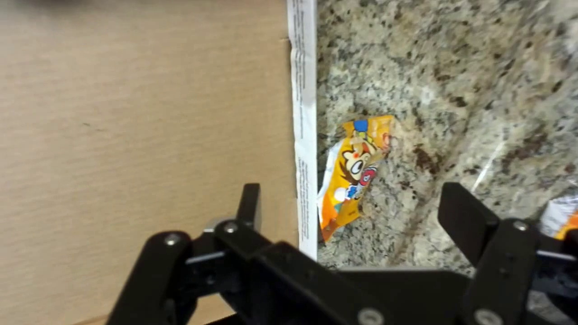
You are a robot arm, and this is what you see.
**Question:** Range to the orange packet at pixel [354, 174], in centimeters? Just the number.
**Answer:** 29.3

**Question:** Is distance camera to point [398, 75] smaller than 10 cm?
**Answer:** no

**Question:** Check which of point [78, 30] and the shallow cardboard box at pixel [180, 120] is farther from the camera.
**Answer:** shallow cardboard box at pixel [180, 120]

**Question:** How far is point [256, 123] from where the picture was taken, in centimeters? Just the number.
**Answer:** 26.8

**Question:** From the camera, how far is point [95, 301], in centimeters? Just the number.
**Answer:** 30.3

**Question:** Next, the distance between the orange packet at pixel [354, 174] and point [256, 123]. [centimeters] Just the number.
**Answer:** 9.7

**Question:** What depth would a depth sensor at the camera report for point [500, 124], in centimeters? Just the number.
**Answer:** 20.9

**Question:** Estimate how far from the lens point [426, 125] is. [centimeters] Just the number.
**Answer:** 27.5

